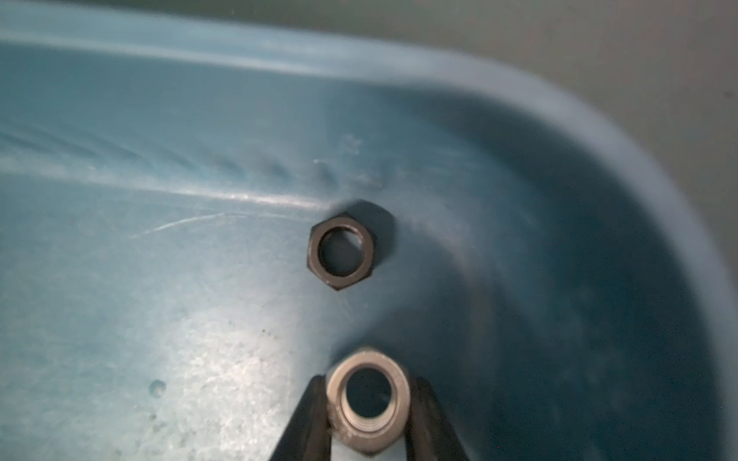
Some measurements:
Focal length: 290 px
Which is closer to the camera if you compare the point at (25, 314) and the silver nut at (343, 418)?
silver nut at (343, 418)
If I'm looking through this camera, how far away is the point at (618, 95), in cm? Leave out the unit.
11.3
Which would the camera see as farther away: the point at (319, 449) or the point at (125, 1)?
point at (125, 1)
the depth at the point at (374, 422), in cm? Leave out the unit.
7.3
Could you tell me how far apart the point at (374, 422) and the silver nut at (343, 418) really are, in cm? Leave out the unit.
0.8
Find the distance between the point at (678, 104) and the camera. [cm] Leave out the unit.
11.3
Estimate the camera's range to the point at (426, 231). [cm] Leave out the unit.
10.1
